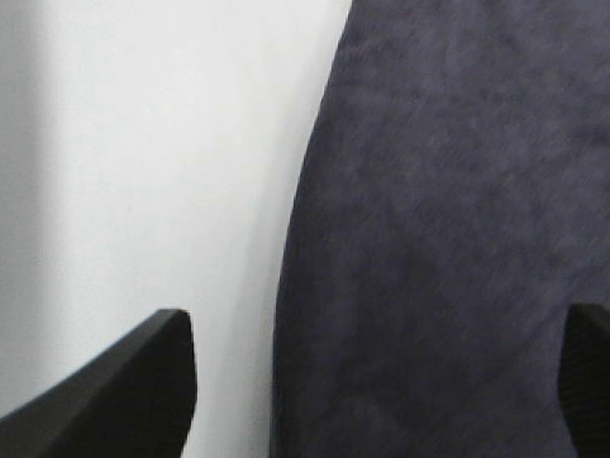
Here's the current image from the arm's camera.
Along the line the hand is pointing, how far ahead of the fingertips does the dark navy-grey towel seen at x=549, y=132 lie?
18 cm or so.

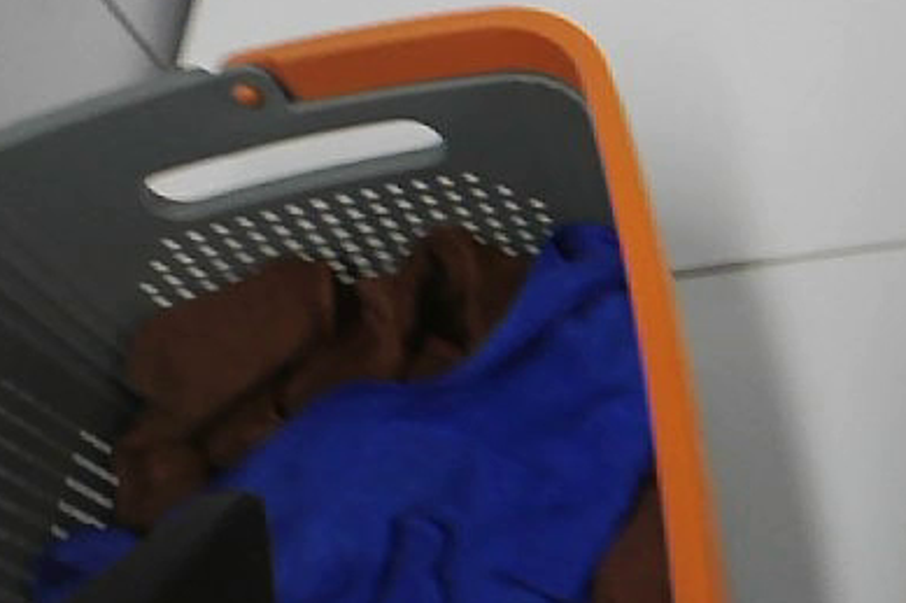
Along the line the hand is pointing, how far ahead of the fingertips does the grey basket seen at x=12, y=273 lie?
31 cm or so.

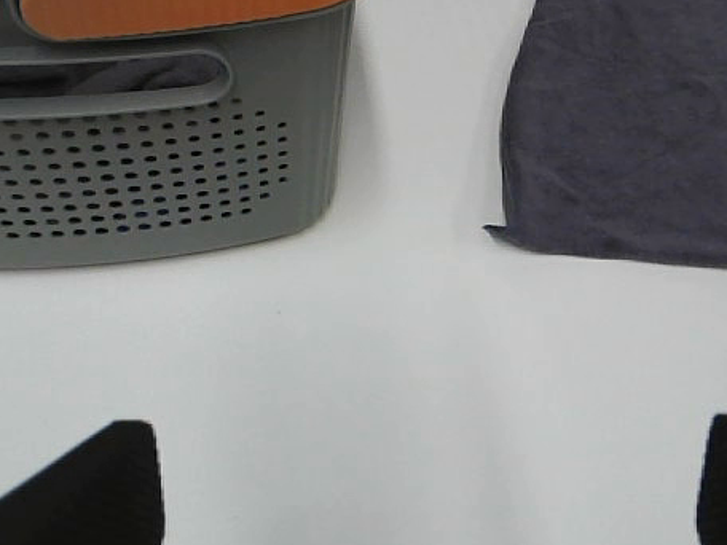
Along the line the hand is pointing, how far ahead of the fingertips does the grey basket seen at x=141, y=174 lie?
27 cm or so.

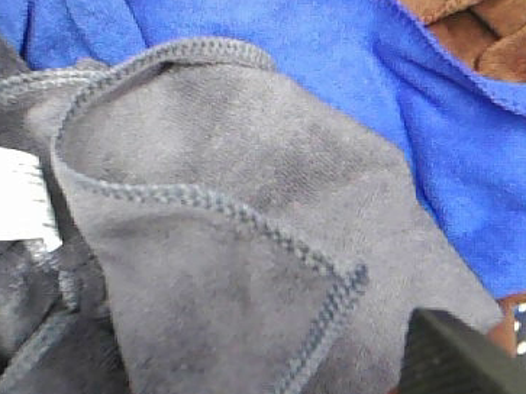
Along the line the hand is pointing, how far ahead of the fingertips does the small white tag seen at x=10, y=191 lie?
9 cm or so.

